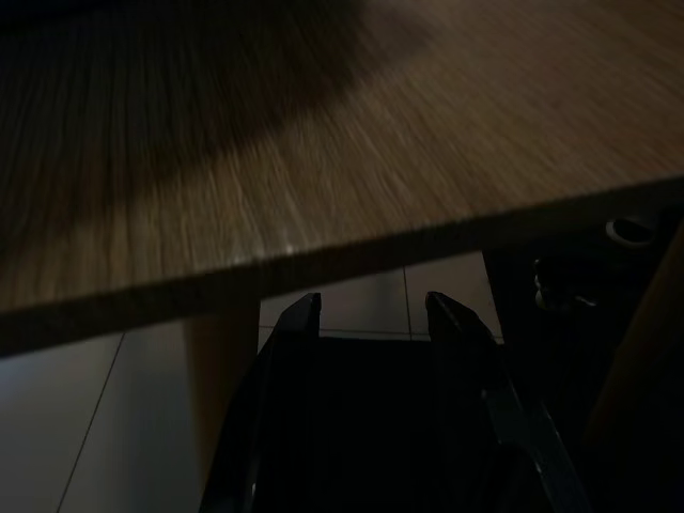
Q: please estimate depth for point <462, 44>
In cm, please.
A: Depth: 13.3 centimetres.
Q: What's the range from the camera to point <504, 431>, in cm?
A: Close to 6.6 centimetres.
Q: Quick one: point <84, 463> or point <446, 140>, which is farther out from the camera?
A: That's point <84, 463>.
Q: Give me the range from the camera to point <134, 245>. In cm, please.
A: Estimated at 8.9 centimetres.
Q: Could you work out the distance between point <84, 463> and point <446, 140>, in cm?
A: They're about 83.1 centimetres apart.
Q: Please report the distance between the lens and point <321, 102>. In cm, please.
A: It's about 11.7 centimetres away.
